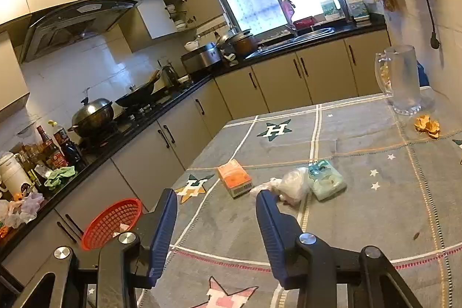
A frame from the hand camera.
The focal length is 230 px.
Set the gripper width for the orange box located at <233, 178>: how wide is it in cm? Just the number.
Answer: 5.4
please estimate depth for the green packet located at <326, 180>
(in cm) Just the number.
Answer: 32.7
In this picture, how far from the camera is the red basket located at <110, 222> in cm? Just the number.
Answer: 59.3
